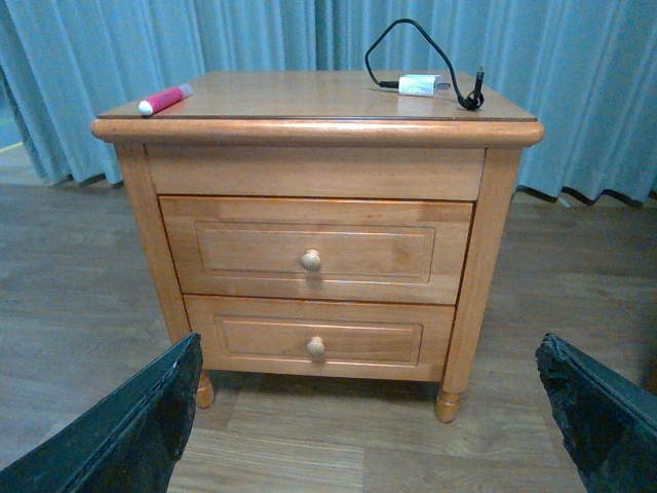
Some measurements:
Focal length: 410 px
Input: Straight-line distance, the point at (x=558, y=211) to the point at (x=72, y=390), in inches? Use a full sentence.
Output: The straight-line distance between the point at (x=558, y=211) and the point at (x=72, y=390) is 55.1 inches.
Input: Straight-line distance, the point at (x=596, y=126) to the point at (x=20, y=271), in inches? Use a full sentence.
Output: The straight-line distance between the point at (x=596, y=126) and the point at (x=20, y=271) is 67.5 inches.
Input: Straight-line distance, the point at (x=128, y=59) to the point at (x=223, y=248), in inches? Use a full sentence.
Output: The straight-line distance between the point at (x=128, y=59) and the point at (x=223, y=248) is 45.8 inches.
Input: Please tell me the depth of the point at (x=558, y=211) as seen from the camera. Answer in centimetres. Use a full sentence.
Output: Along the camera's viewing axis, the point at (x=558, y=211) is 131.8 centimetres out.
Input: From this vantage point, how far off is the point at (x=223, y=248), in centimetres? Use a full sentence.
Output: The z-distance from the camera to the point at (x=223, y=248) is 52.1 centimetres.
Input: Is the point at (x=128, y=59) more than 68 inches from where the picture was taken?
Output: no
